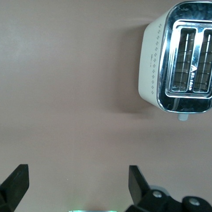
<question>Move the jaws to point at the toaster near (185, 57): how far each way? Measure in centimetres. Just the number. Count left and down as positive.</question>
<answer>[-23, -15]</answer>
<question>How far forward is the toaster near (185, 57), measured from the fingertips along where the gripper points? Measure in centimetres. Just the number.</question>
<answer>25</answer>
